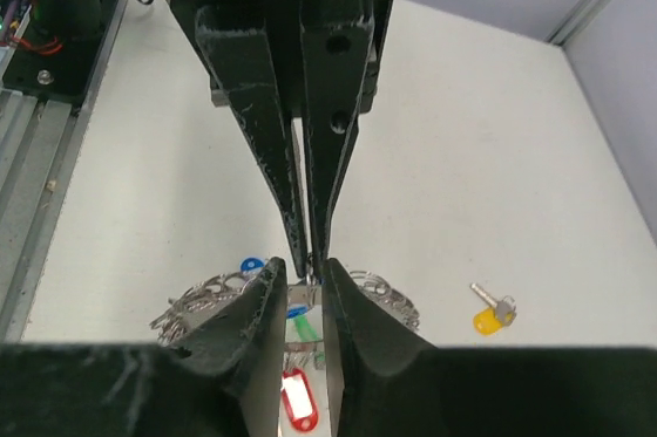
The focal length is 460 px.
### How far do the fingertips need to slide left or right to match up with the red tag at <298, 398>? Write numbers in words.
left: seven millimetres

### tcp to the yellow-tagged key at <499, 315> along the approach axis, how far
Write numbers in words.
one hundred twenty-eight millimetres

### Along the viewing direction, how far away is the red tag at <298, 398>? Write numbers in words.
three hundred fifty-five millimetres

